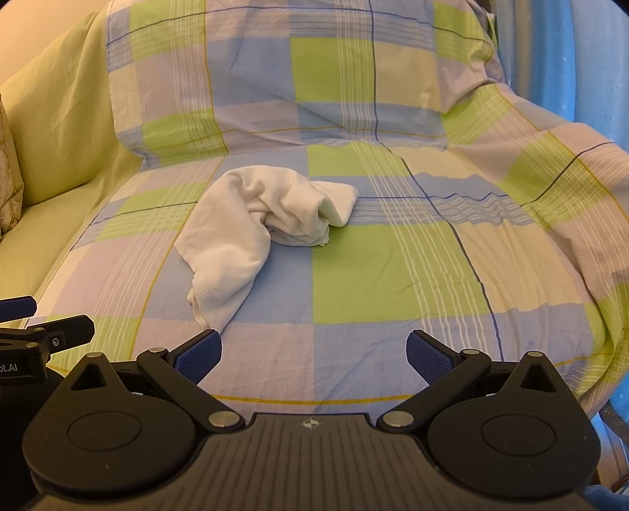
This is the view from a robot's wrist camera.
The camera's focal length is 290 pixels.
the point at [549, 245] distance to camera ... 30 cm
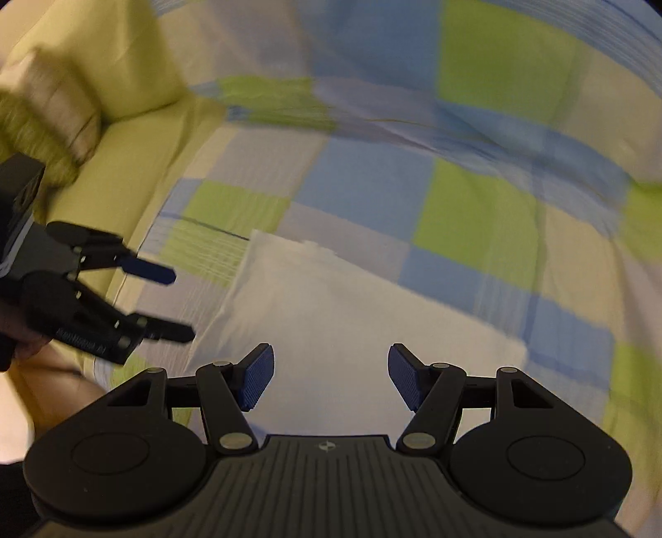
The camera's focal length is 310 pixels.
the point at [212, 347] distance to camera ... 35 cm
